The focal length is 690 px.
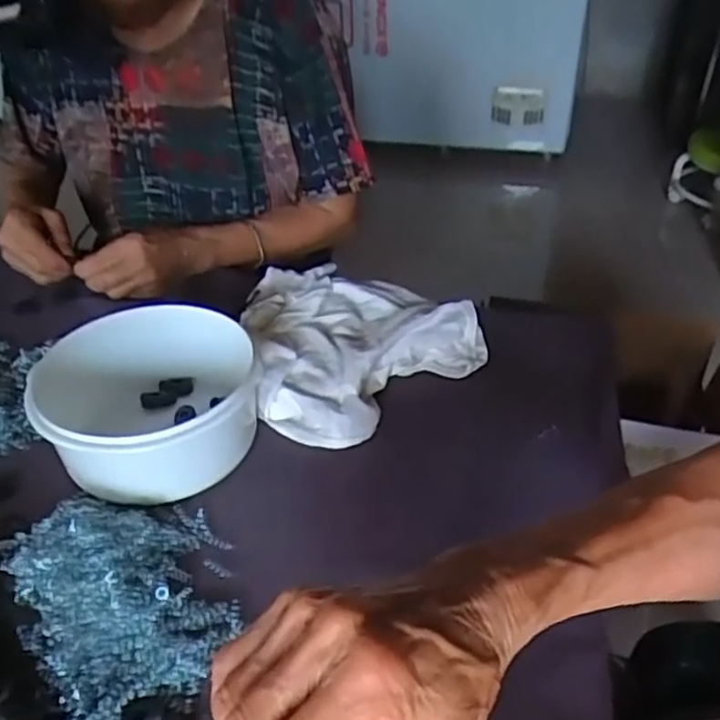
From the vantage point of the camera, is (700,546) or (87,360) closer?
(700,546)

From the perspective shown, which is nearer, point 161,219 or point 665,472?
point 665,472

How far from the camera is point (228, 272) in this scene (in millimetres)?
758

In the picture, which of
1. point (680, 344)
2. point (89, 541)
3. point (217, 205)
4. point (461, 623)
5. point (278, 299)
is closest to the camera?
point (461, 623)

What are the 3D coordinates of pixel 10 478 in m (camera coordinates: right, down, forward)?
(-0.263, 0.089, 0.522)

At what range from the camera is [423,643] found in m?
0.230

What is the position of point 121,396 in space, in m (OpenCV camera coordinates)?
(-0.198, 0.031, 0.575)

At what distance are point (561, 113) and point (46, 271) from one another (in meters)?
2.092

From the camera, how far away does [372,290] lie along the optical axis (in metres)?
0.669

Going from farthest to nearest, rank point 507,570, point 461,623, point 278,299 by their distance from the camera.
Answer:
point 278,299, point 507,570, point 461,623

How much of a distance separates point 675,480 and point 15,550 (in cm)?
38.7

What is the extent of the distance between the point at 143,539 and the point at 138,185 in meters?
0.486

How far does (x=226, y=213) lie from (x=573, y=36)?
1.937 meters

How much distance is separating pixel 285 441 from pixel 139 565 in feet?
0.519

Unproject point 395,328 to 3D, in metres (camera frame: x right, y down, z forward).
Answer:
(0.030, -0.027, 0.597)

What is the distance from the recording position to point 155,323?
0.567m

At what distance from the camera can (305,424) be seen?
1.831 ft

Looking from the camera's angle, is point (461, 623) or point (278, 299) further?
point (278, 299)

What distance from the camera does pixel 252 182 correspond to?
783 millimetres

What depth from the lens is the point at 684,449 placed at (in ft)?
2.947

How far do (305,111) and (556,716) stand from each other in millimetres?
593

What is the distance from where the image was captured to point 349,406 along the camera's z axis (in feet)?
1.795

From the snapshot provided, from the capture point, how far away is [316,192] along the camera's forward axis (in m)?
0.792
